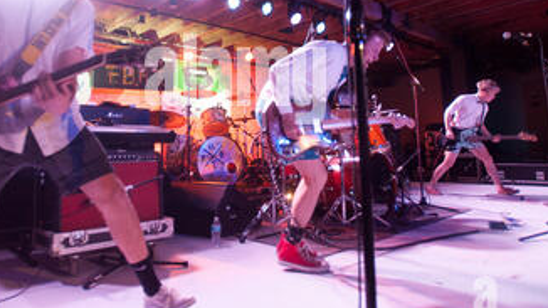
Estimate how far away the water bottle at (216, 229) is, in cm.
383.6
